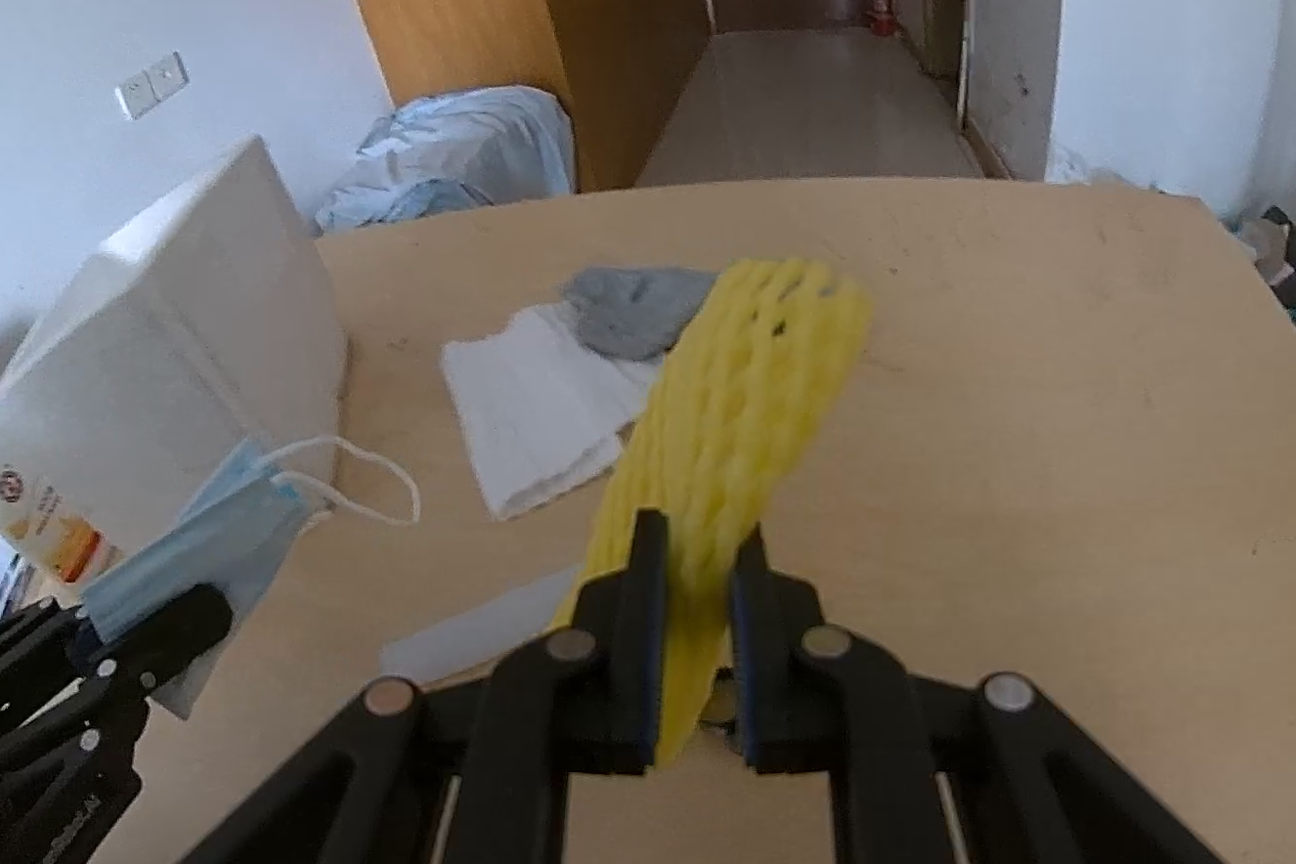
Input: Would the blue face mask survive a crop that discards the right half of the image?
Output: yes
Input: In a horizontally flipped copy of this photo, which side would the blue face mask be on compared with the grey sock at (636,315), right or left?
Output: right
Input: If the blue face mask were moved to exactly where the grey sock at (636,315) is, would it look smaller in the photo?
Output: yes
